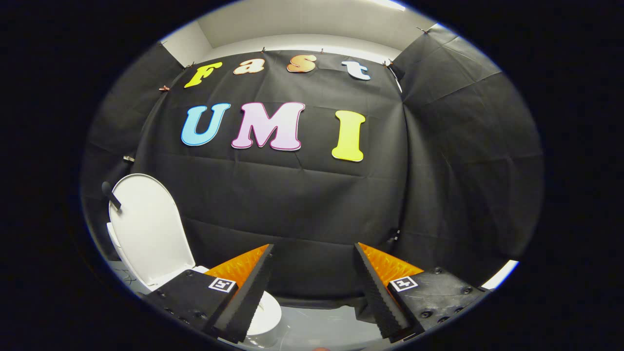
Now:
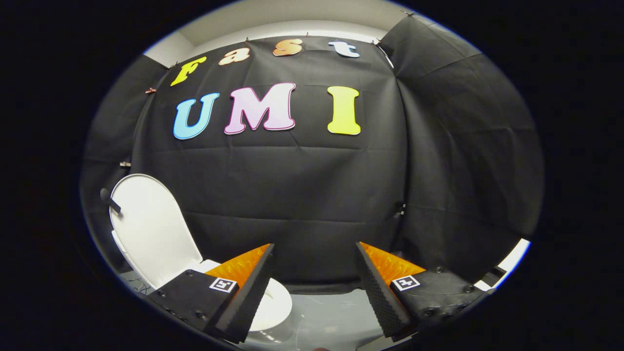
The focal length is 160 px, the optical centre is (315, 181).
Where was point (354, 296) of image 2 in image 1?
[341, 312]
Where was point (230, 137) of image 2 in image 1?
[236, 151]
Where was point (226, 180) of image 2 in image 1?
[228, 193]
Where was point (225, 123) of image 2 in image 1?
[233, 136]
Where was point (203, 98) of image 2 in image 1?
[214, 107]
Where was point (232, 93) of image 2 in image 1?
[243, 106]
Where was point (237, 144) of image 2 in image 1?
[243, 159]
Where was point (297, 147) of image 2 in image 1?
[300, 170]
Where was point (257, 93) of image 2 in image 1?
[267, 110]
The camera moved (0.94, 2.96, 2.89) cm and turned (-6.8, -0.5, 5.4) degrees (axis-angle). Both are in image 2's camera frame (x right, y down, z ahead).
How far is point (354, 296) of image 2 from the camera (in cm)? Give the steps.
Same point in image 1: (341, 312)
Lens distortion: too large to triangulate
Estimated depth ≈ 63.9 cm
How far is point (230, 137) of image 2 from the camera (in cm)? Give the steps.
Same point in image 1: (236, 151)
Lens distortion: too large to triangulate
Estimated depth ≈ 70.5 cm
